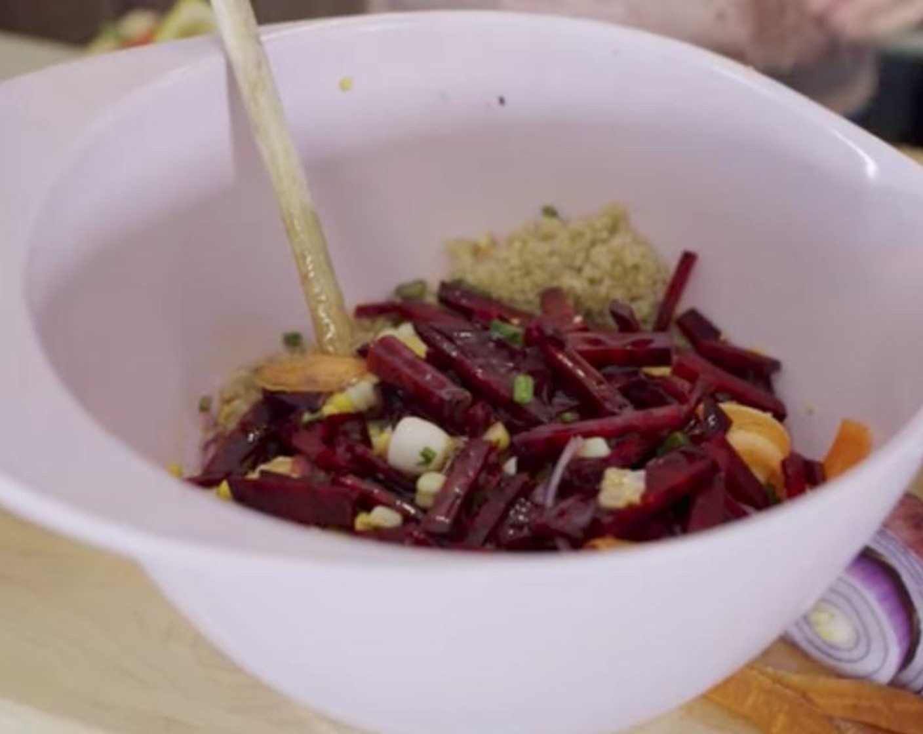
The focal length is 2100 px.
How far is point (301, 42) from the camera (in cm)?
74.5
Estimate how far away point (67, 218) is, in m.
0.665
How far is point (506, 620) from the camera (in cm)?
53.2
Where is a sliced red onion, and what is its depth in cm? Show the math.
Location: (859, 624)
Endpoints: (832, 668), (891, 571)
Span in the image = √((891 − 832)² + (668 − 571)²) = 114 px
Physical span ≈ 3.6 cm
Depth = focal length × physical span / span in the image = 2100 × 3.6 / 114 = 66.3 cm
